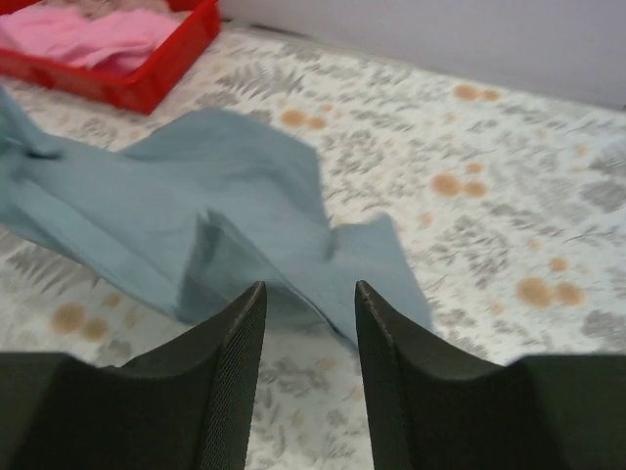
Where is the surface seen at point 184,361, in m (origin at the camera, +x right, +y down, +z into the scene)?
(-0.025, 0.023, 0.073)

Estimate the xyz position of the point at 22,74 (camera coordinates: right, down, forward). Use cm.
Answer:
(-51.0, -28.8, 66.7)

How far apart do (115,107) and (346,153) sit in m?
0.41

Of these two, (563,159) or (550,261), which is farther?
(563,159)

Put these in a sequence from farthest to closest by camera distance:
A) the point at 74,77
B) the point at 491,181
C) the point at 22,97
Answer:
the point at 22,97
the point at 74,77
the point at 491,181

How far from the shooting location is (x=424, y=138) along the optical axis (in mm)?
588

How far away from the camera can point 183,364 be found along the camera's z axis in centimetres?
7.0

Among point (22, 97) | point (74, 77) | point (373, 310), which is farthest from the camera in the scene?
point (22, 97)

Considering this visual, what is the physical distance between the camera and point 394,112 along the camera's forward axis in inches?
24.29

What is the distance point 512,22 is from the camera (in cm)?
58.3

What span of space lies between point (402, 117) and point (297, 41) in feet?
0.88

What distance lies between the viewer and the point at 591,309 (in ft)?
1.47

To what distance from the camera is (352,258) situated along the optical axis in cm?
46.7

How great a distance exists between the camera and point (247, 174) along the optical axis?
1.787 feet

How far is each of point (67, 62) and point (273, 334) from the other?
551mm

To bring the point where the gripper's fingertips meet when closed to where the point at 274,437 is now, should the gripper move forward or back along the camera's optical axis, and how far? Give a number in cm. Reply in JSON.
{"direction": "forward", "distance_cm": 24.7}

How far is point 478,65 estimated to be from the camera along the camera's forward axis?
656 mm

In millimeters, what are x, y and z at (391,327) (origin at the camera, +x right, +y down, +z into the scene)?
(20, 22, 97)

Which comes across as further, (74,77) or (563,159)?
(74,77)

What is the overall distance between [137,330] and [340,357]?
0.800 feet

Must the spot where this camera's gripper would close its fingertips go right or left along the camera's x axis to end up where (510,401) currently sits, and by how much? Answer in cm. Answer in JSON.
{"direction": "right", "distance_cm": 2.0}

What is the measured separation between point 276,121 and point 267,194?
15.6 cm

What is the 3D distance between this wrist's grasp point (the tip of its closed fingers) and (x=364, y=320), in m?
0.04

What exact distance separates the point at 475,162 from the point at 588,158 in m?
0.17

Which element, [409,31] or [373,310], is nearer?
[373,310]

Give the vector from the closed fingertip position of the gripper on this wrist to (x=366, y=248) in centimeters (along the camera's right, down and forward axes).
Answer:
(6.8, -0.8, 33.6)

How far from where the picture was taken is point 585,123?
59.0cm
